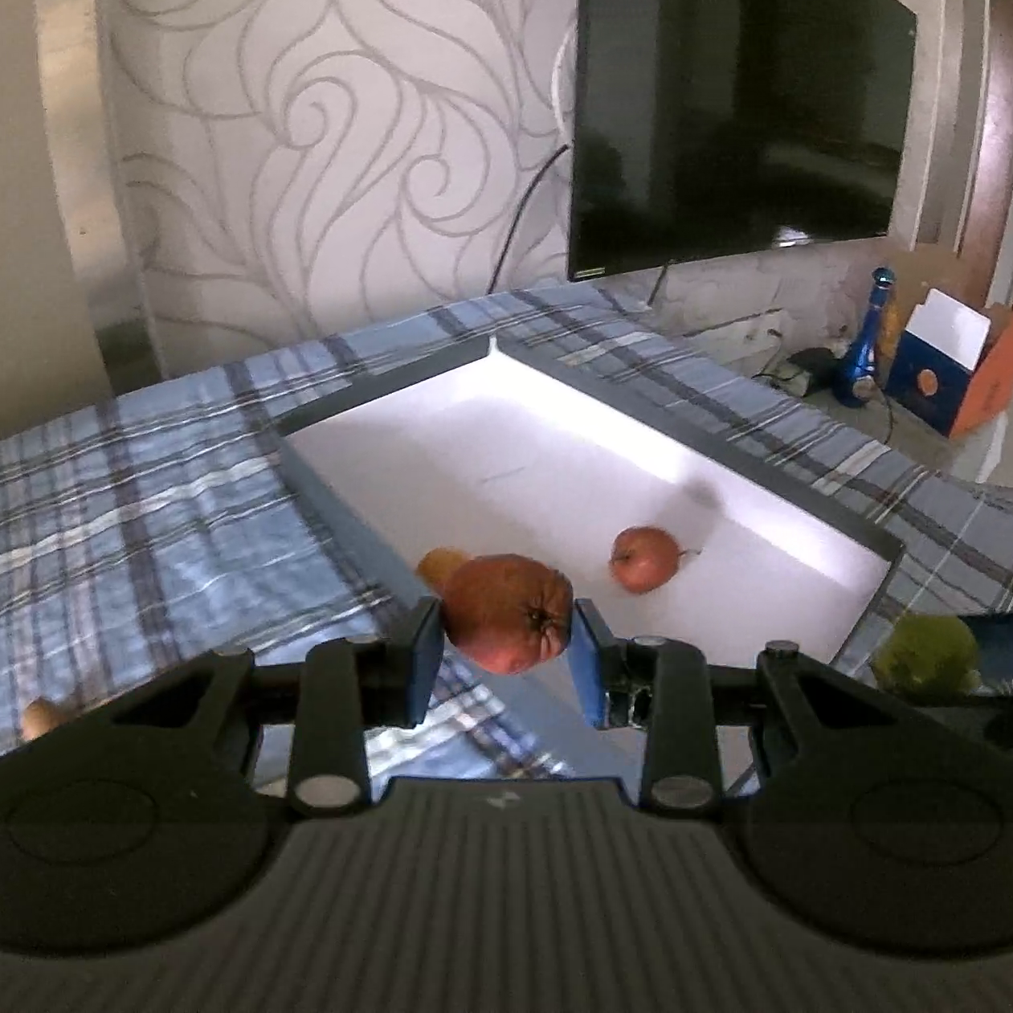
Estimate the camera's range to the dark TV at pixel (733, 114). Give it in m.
around 0.660m
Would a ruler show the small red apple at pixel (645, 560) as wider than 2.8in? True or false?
false
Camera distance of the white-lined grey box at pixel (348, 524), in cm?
around 27.9cm
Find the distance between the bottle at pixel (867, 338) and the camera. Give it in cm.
around 107.4cm
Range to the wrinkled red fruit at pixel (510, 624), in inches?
around 5.4in
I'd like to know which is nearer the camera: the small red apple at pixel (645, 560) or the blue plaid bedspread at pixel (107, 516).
the small red apple
